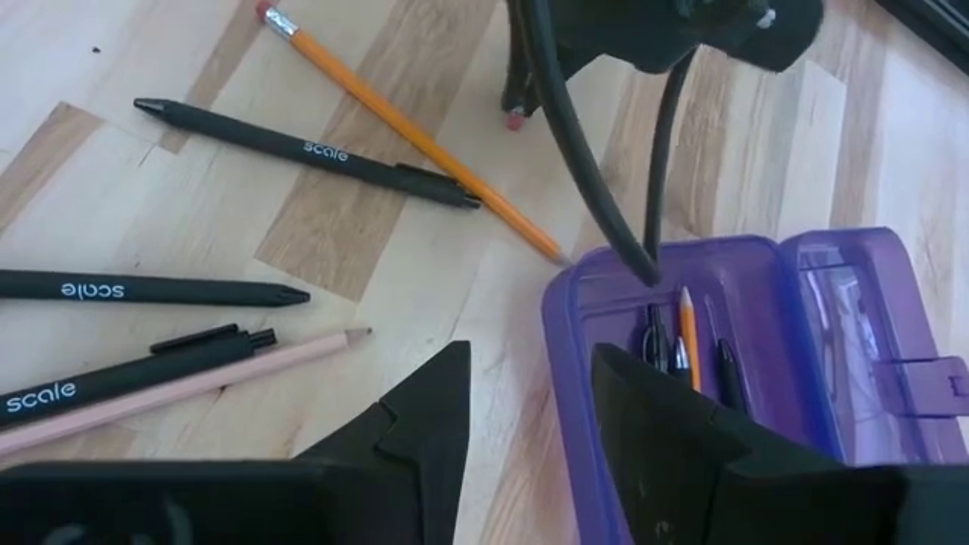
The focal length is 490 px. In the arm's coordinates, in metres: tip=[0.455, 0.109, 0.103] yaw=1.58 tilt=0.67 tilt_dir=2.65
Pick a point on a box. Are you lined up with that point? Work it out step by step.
Box: pixel (712, 377)
Where the gripper would land if lowered vertically: (415, 372)
Offset right in the picture: about 0.163 m
Offset up in the picture: about -0.002 m
Picture right, in the arm's axes = (cos(yaw), sin(yaw)) = (cos(1.58), sin(1.58)) = (-0.009, 1.000)
Picture up, in the arm's axes = (-sin(yaw), cos(yaw)) = (-1.000, -0.009)
Move = offset right * picture right + offset up * picture up = 0.163 * (-0.009, 1.000) + (-0.002) * (-1.000, -0.009) = (0.001, 0.163) m
Target = tip + move = (0.455, 0.109) + (0.001, 0.163) = (0.456, 0.272) m
Length of the move = sqrt(0.001^2 + 0.163^2) = 0.163 m
Lined up (within 0.02 m)? 0.163 >= 0.02, so no
